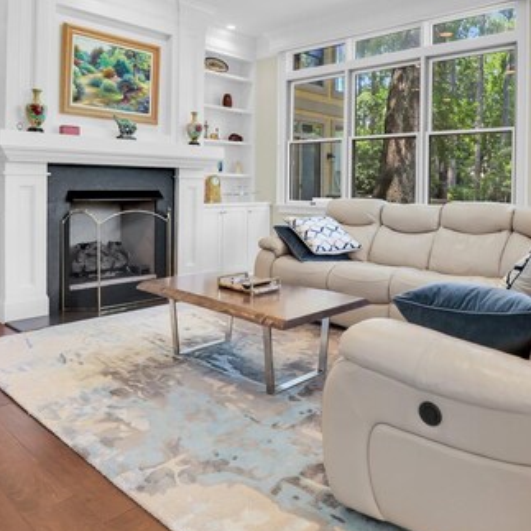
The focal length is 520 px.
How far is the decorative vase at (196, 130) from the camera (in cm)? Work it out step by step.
Edge pixels: (195, 111), (195, 145)
True span ≈ 34.5 cm
Span in the image = 145 − 111 = 34 px
Distance from the camera = focal length × true span ÷ span in the image = 520 × 34.5 ÷ 34 = 527.6 cm
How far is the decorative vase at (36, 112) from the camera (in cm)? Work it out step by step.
Edge pixels: (36, 87), (36, 132)
True span ≈ 35.0 cm
Span in the image = 132 − 87 = 45 px
Distance from the camera = focal length × true span ÷ span in the image = 520 × 35.0 ÷ 45 = 404.4 cm
